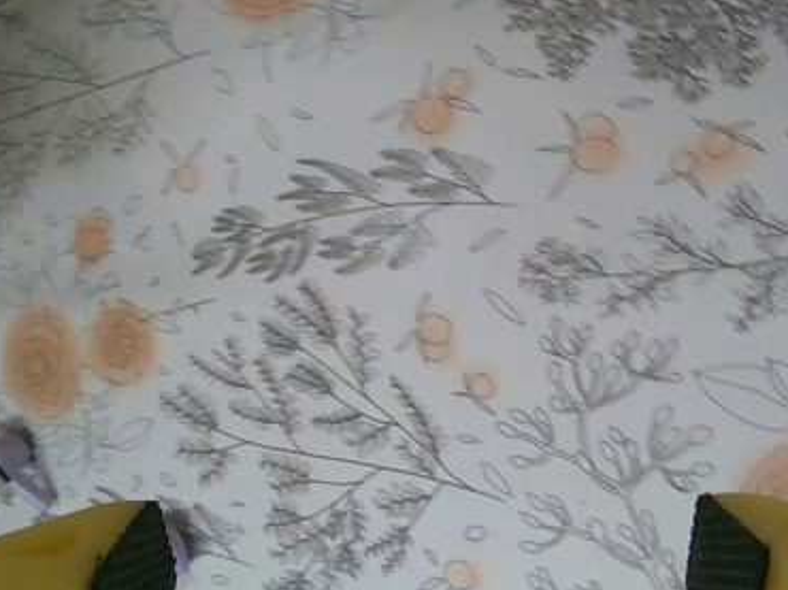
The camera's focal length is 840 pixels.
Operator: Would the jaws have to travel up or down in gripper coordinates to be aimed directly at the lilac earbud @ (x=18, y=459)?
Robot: Down.
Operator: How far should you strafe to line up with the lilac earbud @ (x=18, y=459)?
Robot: 14.7 cm to the left.
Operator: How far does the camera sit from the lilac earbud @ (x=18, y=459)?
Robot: About 30.2 cm.
